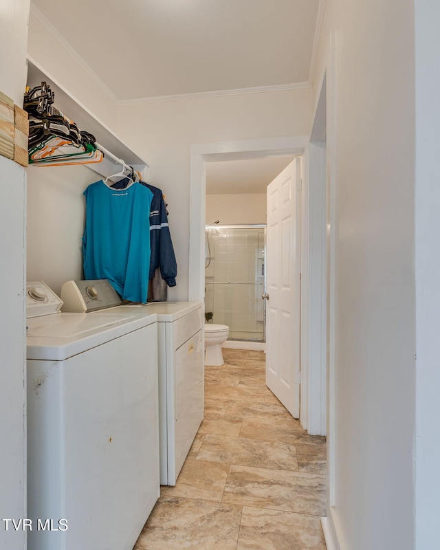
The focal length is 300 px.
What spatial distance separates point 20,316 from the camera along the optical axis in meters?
0.67

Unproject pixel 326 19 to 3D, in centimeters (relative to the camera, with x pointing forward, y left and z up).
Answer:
(146, -52, 124)

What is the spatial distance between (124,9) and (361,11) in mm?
1322

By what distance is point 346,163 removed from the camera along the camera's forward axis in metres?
1.04

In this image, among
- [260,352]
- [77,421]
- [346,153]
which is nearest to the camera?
[77,421]

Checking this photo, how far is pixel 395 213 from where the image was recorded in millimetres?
601

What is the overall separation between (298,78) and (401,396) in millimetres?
2258

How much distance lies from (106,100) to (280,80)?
1.30 meters

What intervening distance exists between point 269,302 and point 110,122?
6.71 feet

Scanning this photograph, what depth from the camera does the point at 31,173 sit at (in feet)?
5.06

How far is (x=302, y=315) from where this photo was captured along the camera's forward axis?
7.17 feet

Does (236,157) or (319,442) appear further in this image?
(236,157)

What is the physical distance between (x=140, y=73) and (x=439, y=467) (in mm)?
2513

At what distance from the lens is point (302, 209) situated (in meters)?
2.22

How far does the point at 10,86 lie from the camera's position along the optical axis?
0.65 meters

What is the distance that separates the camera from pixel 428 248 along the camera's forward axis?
1.65 ft

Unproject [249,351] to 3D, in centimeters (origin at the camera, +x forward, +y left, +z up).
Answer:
(442, -43, -113)

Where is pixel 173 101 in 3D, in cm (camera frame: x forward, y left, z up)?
(237, 37, 137)

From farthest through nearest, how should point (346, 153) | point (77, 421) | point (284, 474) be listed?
point (284, 474) → point (346, 153) → point (77, 421)

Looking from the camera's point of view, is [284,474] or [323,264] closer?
[284,474]

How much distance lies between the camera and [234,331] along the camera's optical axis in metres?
4.70

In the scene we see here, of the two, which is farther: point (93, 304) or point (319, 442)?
point (319, 442)

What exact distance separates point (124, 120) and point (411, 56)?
238cm
